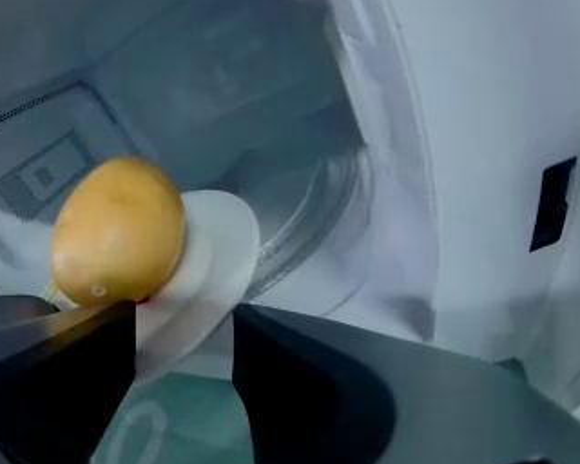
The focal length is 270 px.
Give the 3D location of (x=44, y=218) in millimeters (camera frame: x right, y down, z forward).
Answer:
(-243, -2, 203)

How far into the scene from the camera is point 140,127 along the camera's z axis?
29.8 centimetres

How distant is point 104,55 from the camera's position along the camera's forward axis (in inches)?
8.73

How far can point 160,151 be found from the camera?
318mm

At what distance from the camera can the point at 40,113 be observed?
19.3cm

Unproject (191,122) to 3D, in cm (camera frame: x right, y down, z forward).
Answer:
(-11.3, -13.1, 29.4)

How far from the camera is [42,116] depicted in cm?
19.6

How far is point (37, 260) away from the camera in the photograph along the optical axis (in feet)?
0.615

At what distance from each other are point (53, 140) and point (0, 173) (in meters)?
0.080

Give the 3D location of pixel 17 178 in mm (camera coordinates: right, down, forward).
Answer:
(-260, -40, 174)

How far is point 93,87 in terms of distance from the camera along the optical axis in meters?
0.251

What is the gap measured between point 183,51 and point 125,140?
14.9 cm

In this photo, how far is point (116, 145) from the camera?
29.4cm

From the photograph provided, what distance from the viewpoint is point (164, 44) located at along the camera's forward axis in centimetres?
22.9
